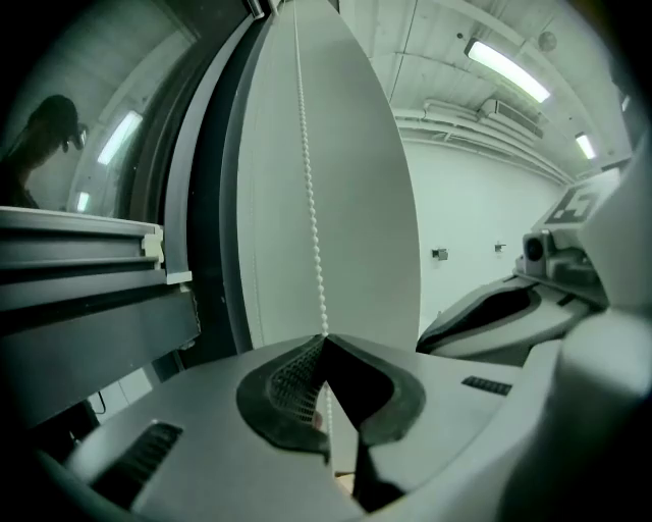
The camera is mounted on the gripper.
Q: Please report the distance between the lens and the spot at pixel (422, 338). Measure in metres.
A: Somewhere near 0.085m.
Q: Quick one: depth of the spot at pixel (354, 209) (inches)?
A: Approximately 7.1in.
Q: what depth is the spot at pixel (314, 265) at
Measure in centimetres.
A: Estimated at 18.9cm.
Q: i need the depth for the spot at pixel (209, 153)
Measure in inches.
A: That's 6.3in.
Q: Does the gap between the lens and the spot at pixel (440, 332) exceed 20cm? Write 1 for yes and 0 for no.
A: 0
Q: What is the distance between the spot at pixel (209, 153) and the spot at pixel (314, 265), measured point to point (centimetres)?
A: roughly 22.0cm
